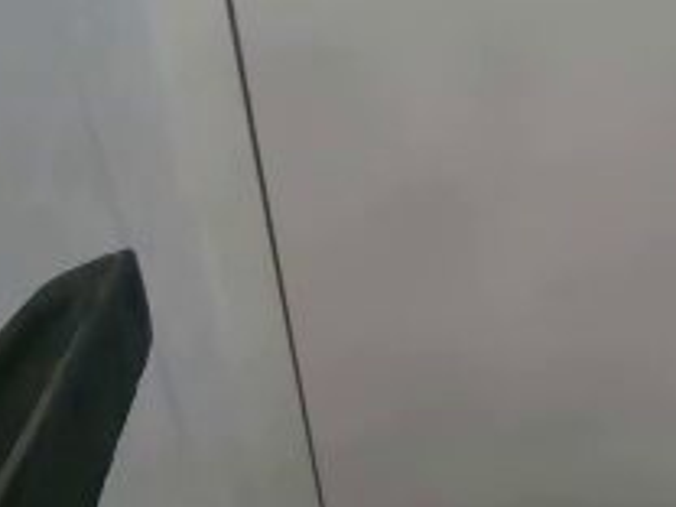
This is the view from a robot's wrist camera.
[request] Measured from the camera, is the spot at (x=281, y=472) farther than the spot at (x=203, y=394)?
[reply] Yes.
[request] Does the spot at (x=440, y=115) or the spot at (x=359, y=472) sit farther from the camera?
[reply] The spot at (x=359, y=472).
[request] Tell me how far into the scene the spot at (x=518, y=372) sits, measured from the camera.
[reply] 51.4 cm.
